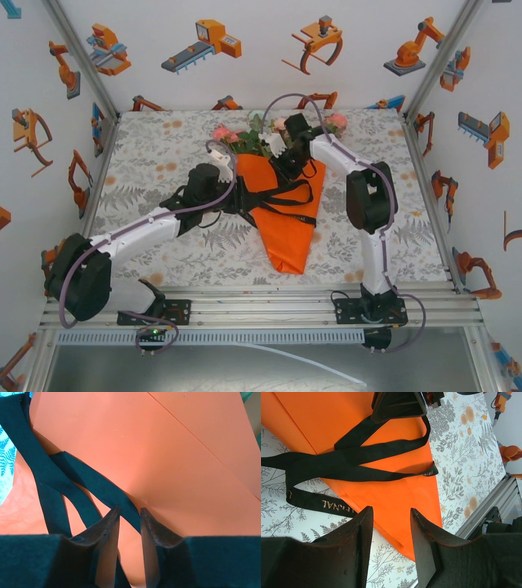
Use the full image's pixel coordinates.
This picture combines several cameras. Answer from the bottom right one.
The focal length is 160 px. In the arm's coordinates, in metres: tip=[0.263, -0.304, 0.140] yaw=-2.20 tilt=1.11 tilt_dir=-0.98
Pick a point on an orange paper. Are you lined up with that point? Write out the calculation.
Orange paper: pixel (395, 494)
Spot straight below the gripper: (347, 510)
Offset right in the image ≈ 0.066 m
Offset up in the image ≈ 0.026 m
Image right, in the arm's axes = (cos(yaw), sin(yaw)) = (cos(-2.20), sin(-2.20)) = (-0.589, -0.808)
Image up, in the arm's axes = (-sin(yaw), cos(yaw)) = (0.808, -0.589)
Move = offset right × image right + offset up × image up = 0.066 × (-0.589, -0.808) + 0.026 × (0.808, -0.589) = (-0.018, -0.069) m
Target = tip + move = (0.263, -0.304) + (-0.018, -0.069) = (0.245, -0.373) m
Distance to move = √((-0.018)² + (-0.069)²) = 0.071 m
Lined up (within 0.02 m)? 0.071 ≥ 0.02, so no
